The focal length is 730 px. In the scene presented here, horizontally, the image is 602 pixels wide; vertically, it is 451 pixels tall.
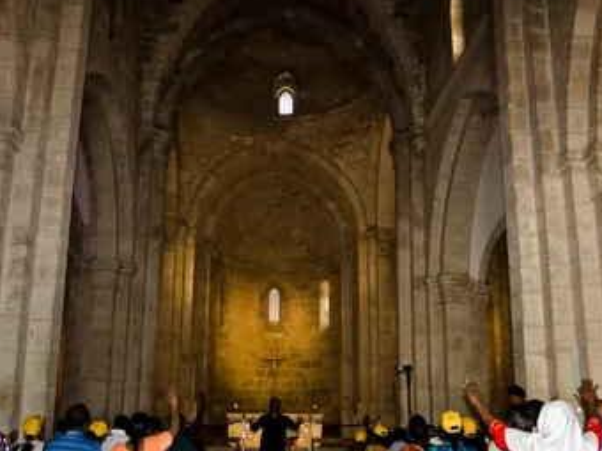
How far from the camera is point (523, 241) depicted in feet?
33.9

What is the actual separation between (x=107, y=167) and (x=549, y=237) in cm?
1045

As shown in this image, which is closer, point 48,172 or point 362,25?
point 48,172

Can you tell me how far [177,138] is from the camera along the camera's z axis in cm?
2459

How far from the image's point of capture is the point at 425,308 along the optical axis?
55.6 ft

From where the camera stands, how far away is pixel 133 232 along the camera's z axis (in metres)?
17.3

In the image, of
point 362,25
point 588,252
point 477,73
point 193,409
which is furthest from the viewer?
point 193,409

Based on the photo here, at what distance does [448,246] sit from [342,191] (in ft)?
29.0

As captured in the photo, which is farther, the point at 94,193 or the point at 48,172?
the point at 94,193

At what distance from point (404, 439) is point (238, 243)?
65.5ft

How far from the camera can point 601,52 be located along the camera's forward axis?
10.2 meters

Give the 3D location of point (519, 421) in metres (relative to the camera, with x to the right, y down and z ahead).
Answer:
(1.62, 1.46, 5.31)

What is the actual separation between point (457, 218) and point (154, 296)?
24.7ft

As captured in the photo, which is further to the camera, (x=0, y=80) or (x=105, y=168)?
(x=105, y=168)

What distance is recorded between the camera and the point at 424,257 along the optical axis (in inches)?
676

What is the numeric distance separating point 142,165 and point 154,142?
68 cm

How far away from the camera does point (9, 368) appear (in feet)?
31.4

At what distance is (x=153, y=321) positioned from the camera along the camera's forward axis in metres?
17.5

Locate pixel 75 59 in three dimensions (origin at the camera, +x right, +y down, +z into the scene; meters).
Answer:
(-3.44, -2.53, 11.27)

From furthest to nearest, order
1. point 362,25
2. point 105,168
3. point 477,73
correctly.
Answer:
point 362,25 → point 105,168 → point 477,73

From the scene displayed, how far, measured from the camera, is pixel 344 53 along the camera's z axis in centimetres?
2074

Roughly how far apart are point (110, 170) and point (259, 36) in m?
7.41

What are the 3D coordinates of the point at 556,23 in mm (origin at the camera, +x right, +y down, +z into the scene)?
(3808, -2994, 11011)
